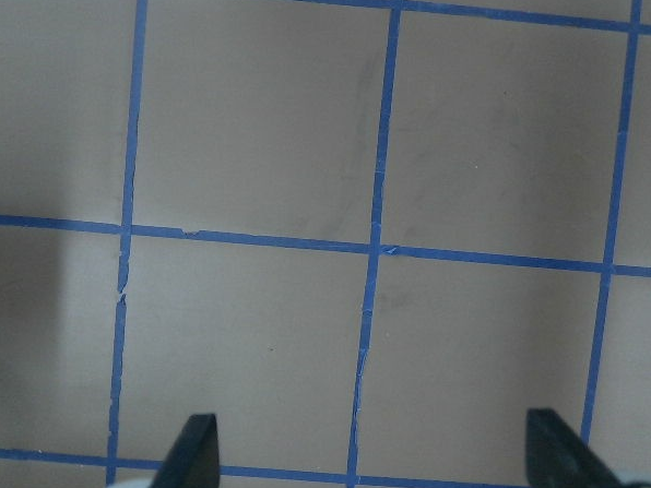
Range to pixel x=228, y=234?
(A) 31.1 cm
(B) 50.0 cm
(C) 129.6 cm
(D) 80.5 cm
B

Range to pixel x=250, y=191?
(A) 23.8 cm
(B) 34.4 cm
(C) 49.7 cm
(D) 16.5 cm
C

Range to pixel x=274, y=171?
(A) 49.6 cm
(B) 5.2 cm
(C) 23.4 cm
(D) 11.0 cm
A

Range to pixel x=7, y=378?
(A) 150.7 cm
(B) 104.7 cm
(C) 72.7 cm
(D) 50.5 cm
D

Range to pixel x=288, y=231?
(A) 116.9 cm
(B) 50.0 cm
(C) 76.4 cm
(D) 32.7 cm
B

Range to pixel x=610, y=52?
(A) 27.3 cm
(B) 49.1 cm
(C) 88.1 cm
B

